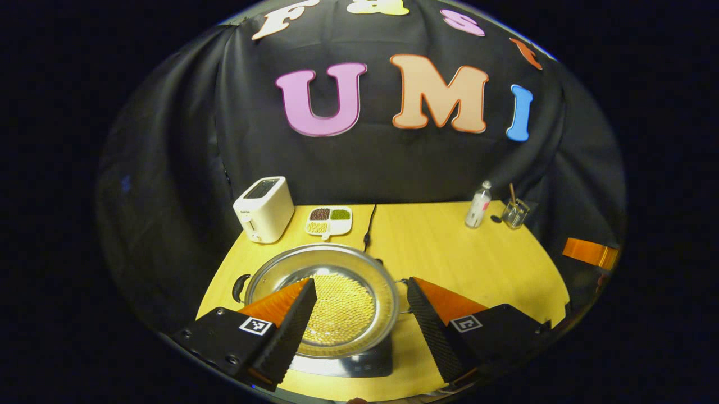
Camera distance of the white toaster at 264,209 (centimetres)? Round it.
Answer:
46 centimetres
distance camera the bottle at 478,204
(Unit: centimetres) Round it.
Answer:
48 centimetres
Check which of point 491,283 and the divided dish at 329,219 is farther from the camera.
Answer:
the divided dish at 329,219
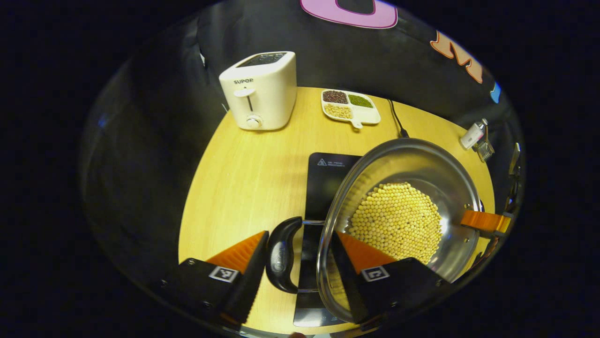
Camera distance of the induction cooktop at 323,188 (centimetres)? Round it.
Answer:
21 centimetres
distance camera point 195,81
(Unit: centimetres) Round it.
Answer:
30 centimetres
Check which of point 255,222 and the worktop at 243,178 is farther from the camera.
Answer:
the worktop at 243,178
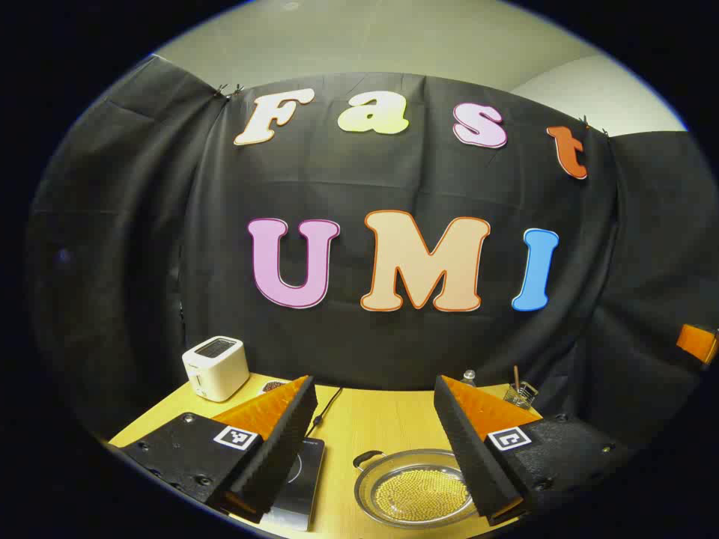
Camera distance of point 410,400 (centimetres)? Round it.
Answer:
60 centimetres
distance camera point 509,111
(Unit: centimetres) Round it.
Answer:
56 centimetres
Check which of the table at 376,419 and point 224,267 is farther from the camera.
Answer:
point 224,267
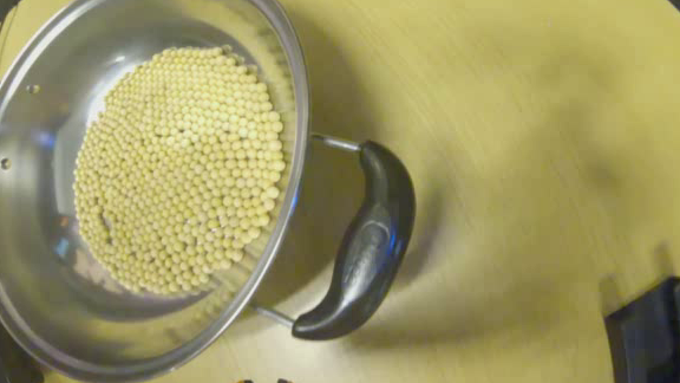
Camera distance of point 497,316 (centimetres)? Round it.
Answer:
19 centimetres
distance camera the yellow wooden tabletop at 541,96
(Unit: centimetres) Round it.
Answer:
20 centimetres
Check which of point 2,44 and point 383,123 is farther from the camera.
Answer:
point 2,44
